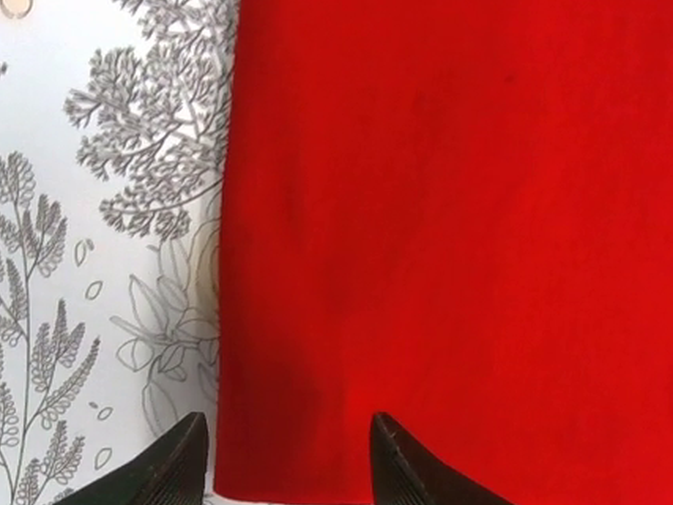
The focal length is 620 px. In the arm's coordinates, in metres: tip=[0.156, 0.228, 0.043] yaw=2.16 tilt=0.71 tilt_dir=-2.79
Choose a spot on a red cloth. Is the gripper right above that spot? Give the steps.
Red cloth: pixel (509, 198)
Spot straight below the gripper: (270, 399)
Error right in the picture ≈ 0.068 m
Error up in the picture ≈ 0.055 m
Picture right, in the arm's axes = (cos(yaw), sin(yaw)) = (cos(2.16), sin(2.16)) = (-0.556, 0.831)
Picture up, in the arm's axes = (-sin(yaw), cos(yaw)) = (-0.831, -0.556)
Move = error right × picture right + error up × picture up = 0.068 × (-0.556, 0.831) + 0.055 × (-0.831, -0.556) = (-0.084, 0.026) m
Target = tip + move = (0.156, 0.228) + (-0.084, 0.026) = (0.072, 0.254) m
Distance to move = √((-0.084)² + 0.026²) = 0.088 m
Lined up (within 0.02 m)? 0.088 ≥ 0.02, so no
